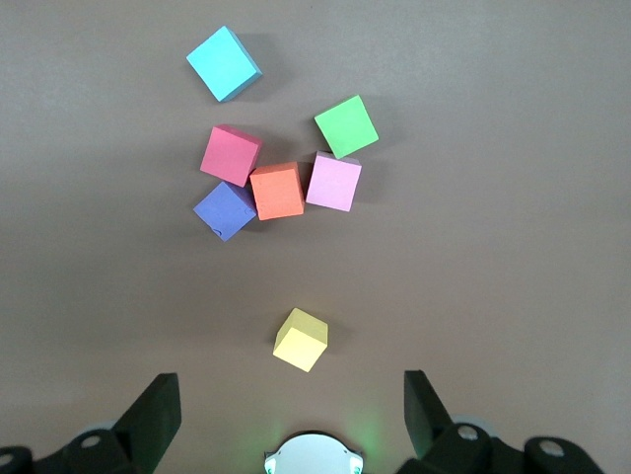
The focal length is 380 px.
Input: need width of the light blue block at (x=220, y=59)
Give it in m.
Output: Close to 0.061 meters.
Input: Find the distance between the light blue block at (x=220, y=59) and the pink block at (x=231, y=155). Give it in m.
Output: Roughly 0.111 meters in a straight line.
Input: Find the depth of the orange cube. Give it in m.
Output: Roughly 0.495 meters.
